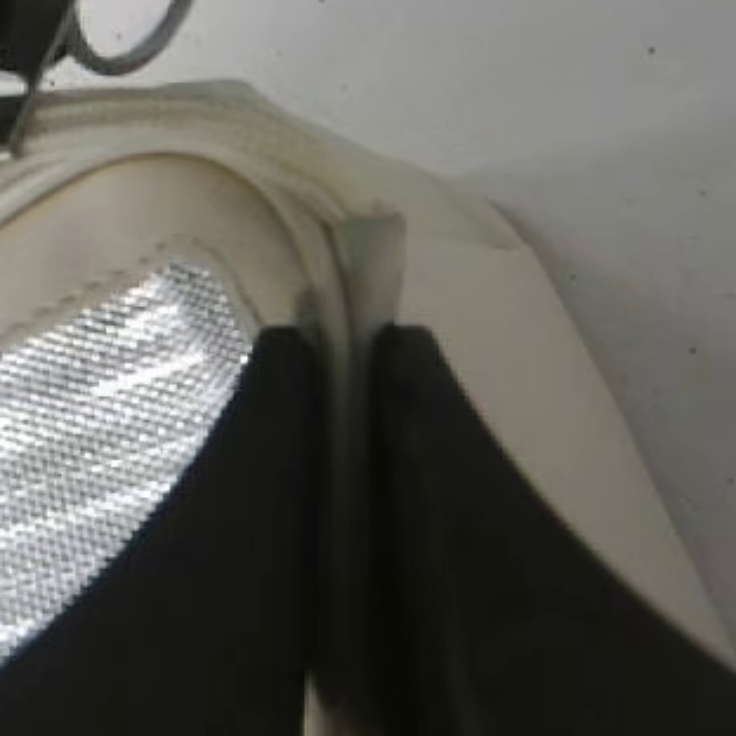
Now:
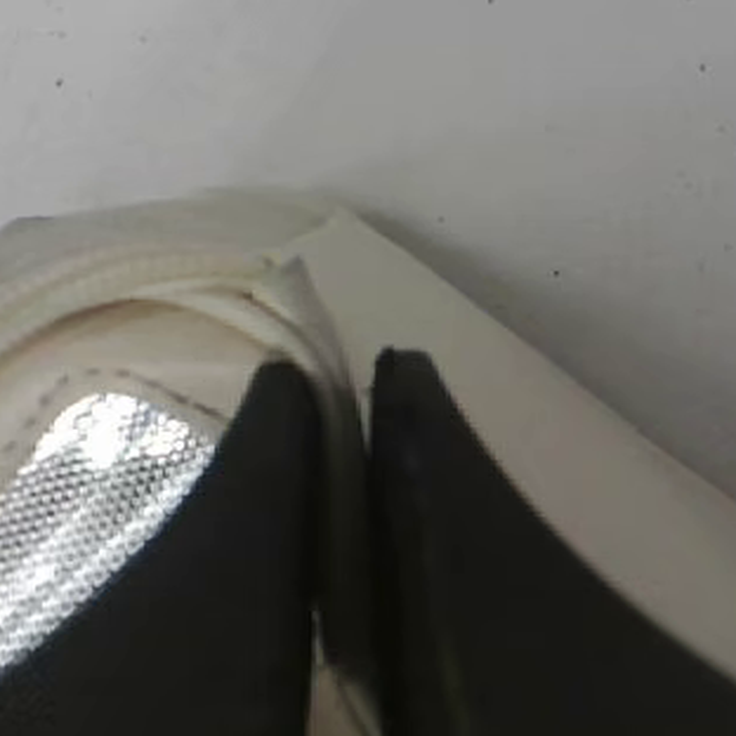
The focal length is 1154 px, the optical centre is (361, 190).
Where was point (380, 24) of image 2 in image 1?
[553, 27]
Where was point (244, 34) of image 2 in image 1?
[402, 19]
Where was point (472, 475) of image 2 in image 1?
on the gripper
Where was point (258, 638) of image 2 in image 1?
on the gripper
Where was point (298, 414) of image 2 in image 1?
on the gripper
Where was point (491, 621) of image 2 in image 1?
on the gripper
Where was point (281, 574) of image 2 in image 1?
on the gripper
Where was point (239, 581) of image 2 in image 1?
on the gripper
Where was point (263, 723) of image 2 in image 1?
on the gripper
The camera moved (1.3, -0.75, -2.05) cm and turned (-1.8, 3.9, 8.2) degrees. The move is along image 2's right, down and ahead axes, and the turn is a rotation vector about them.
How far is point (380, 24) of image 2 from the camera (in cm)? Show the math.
Same point in image 1: (553, 27)
Lens distortion: small
Corrected for the turn = (553, 27) rotated by (1.8, -3.9, -8.2) degrees = (446, -29)
Shift in x = 446 - 380 = 66 px
Pixels from centre = 446 - 361 = 85 px
Depth = (focal length * move right - pixels from centre * move ahead) / shift = (1154 * 1.3 - 85 * (-2.05)) / 66 = (1500.2 - (-174.25)) / 66 = 1674.45 / 66 = 25.4 cm
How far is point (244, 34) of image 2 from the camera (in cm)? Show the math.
Same point in image 1: (402, 19)
Lens distortion: small
Corrected for the turn = (402, 19) rotated by (1.8, -3.9, -8.2) degrees = (296, -17)
Shift in x = 296 - 244 = 52 px
Pixels from centre = 296 - 361 = -65 px
Depth = (focal length * move right - pixels from centre * move ahead) / shift = (1154 * 1.3 - (-65) * (-2.05)) / 52 = (1500.2 - 133.25) / 52 = 1366.95 / 52 = 26.3 cm
